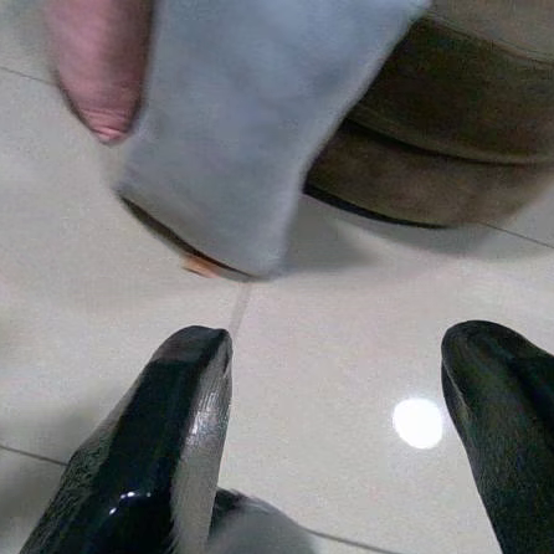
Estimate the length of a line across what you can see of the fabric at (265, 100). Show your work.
Real size ~ 20.7 cm
Edge pixels: (155, 39), (329, 135)
Size in pixels = sqrt((329 - 155)**2 + (135 - 39)**2) = 199 px
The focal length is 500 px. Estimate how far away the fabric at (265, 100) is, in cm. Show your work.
Distance = focal length * real size / size in pixels = 500 * 20.7 / 199 = 52.0 cm
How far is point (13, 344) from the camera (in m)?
0.601
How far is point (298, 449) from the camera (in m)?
0.606
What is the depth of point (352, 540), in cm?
56.7
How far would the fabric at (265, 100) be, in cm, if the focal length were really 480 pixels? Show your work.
Distance = focal length * real size / size in pixels = 480 * 20.7 / 199 = 49.9 cm
